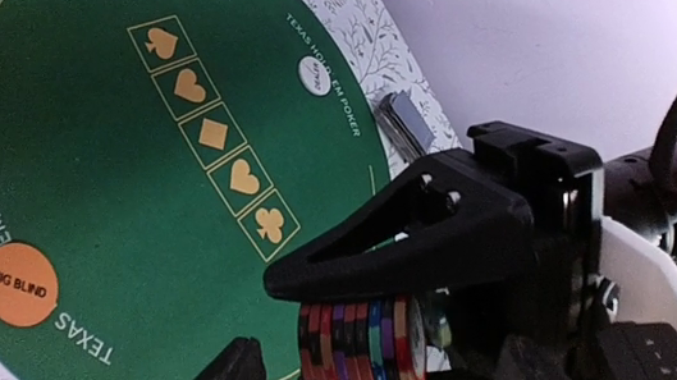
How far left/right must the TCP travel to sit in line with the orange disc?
It comes to 0.207 m left.

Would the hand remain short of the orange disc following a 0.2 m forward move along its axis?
no

